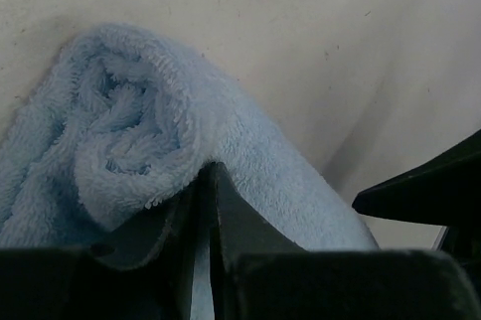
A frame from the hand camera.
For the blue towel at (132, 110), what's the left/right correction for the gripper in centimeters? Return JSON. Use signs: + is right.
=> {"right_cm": -2.2}
